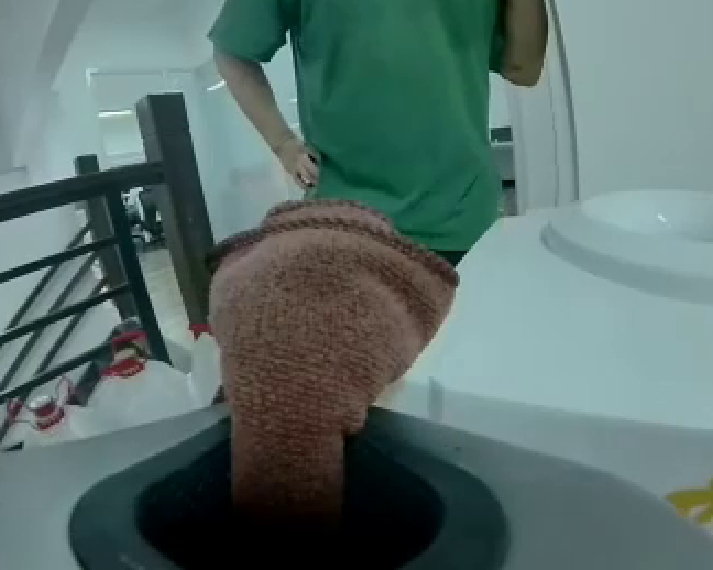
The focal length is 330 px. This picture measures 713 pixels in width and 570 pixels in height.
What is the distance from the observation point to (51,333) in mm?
1717

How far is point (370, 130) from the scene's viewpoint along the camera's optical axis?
1.597ft

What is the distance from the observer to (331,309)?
8.1 centimetres

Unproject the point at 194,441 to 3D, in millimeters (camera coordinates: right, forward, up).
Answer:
(-37, 70, -38)

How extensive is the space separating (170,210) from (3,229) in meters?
1.943

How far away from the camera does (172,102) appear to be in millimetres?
1006

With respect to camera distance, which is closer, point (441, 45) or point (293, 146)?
point (441, 45)

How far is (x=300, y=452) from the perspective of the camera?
0.238 feet

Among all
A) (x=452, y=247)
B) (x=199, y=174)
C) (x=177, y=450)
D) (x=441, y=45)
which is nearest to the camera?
(x=177, y=450)

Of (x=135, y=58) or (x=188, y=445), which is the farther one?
(x=135, y=58)

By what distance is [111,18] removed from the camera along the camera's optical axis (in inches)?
86.88

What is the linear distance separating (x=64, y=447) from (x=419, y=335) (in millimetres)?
98

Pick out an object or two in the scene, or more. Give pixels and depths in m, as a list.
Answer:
- cloth (322,313): 0.080 m

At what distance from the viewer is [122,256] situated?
96.1 centimetres

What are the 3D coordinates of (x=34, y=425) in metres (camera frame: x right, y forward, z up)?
(-0.739, 0.545, -0.370)

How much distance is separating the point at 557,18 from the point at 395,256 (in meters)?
0.511

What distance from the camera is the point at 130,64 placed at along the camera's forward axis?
8.713 ft
